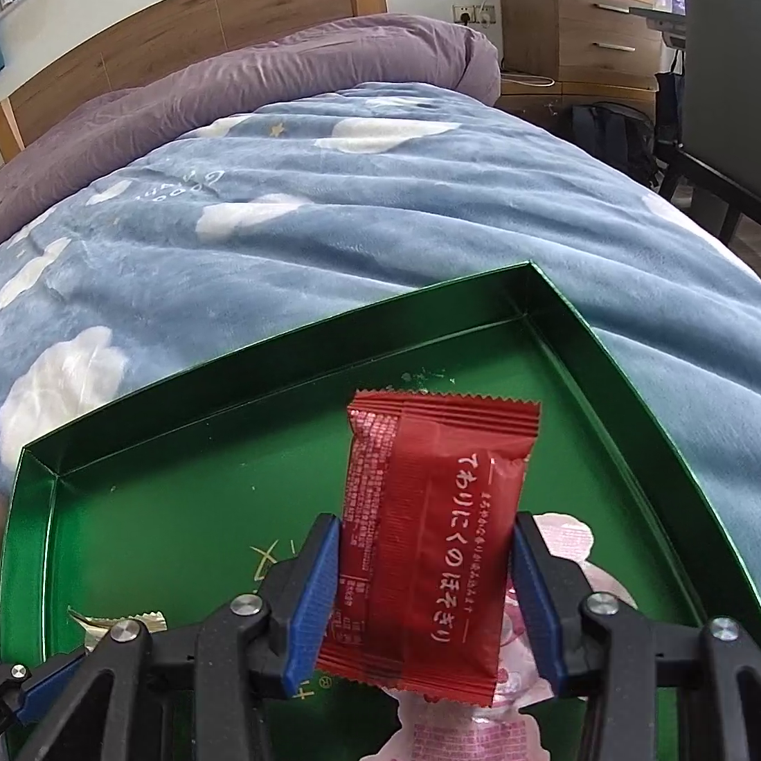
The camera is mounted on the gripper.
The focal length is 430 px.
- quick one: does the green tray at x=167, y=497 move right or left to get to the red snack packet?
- Right.
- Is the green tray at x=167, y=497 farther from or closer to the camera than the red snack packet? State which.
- Farther.
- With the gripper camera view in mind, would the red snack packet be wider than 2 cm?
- Yes.
